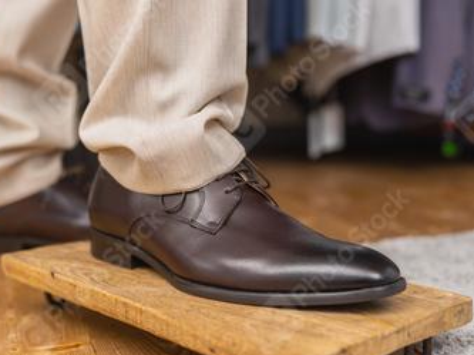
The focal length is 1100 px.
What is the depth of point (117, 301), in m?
0.95
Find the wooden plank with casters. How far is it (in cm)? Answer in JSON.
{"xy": [249, 328], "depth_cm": 85.8}
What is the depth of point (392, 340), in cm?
85.4
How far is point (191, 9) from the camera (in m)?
0.96
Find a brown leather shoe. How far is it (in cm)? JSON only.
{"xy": [234, 245], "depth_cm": 93.4}
